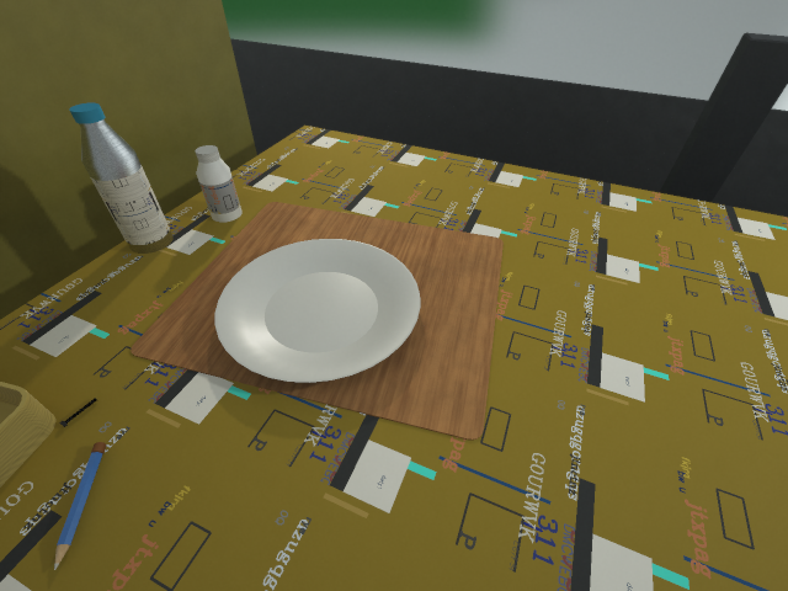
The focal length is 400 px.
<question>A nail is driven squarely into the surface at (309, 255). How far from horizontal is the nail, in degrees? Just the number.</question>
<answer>68</answer>
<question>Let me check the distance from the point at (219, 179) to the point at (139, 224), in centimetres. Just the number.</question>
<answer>12.3</answer>
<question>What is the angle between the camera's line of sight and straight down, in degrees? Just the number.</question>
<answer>46</answer>
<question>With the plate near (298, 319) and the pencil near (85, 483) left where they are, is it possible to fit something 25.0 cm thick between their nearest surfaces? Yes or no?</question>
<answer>No.</answer>
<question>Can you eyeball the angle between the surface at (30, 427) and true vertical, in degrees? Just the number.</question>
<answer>0</answer>
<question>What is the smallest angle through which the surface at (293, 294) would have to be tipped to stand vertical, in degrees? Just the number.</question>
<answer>90</answer>
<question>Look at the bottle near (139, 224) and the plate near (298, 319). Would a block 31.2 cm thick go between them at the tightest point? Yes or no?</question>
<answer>No.</answer>
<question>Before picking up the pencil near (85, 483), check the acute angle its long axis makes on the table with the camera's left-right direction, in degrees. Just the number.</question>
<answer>80</answer>
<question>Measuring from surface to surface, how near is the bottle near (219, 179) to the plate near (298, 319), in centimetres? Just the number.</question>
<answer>13.9</answer>
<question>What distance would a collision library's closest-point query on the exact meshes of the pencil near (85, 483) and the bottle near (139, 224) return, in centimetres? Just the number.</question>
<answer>29.4</answer>
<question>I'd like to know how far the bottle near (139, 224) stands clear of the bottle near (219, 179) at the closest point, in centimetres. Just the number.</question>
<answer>6.3</answer>
